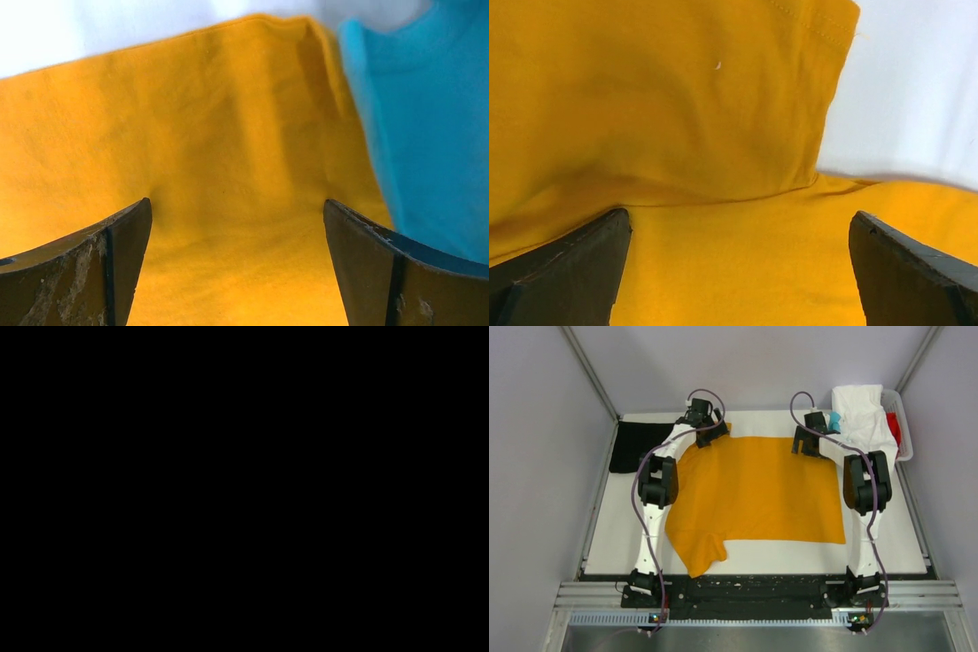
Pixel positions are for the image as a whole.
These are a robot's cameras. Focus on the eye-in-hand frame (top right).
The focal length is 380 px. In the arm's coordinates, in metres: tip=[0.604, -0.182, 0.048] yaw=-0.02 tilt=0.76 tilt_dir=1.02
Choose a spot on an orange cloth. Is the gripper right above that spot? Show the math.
Orange cloth: pixel (574, 91)
Where the gripper would land: (713, 205)
Gap right in the image ≈ -0.053 m
Gap up in the image ≈ 0.049 m
Image right, in the arm's axes = (cos(yaw), sin(yaw)) = (cos(-0.02), sin(-0.02)) = (1.000, -0.020)
Image up, in the arm's axes = (-sin(yaw), cos(yaw)) = (0.020, 1.000)
Move = gap right × image right + gap up × image up = -0.053 × (1.000, -0.020) + 0.049 × (0.020, 1.000) = (-0.052, 0.050) m
Target = tip + move = (0.604, -0.182) + (-0.052, 0.050) = (0.552, -0.132) m
Length of the move = √((-0.052)² + 0.050²) = 0.072 m
Lined up (within 0.02 m)? 0.072 ≥ 0.02, so no
